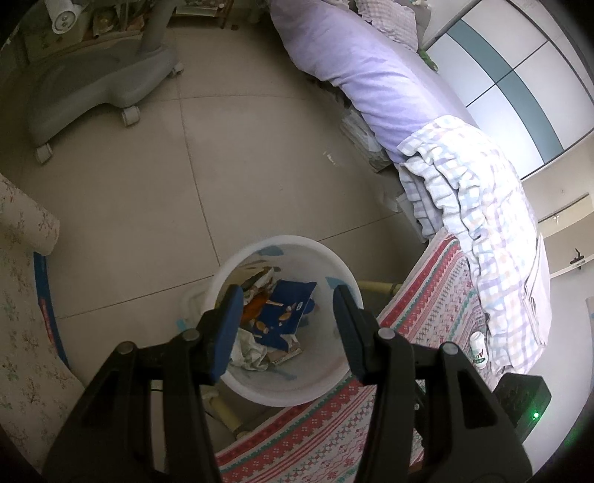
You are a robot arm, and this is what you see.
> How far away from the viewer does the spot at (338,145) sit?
About 0.826 m
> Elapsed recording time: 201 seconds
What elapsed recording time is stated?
201 seconds
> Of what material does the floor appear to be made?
The floor appears to be made of smooth ceramic or stone tiles.
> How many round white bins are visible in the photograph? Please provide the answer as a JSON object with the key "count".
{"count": 1}
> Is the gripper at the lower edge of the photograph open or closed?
It is open.
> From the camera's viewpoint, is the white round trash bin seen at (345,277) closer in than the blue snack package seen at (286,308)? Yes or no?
Yes
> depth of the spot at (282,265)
About 0.309 m
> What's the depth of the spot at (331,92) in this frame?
About 0.908 m
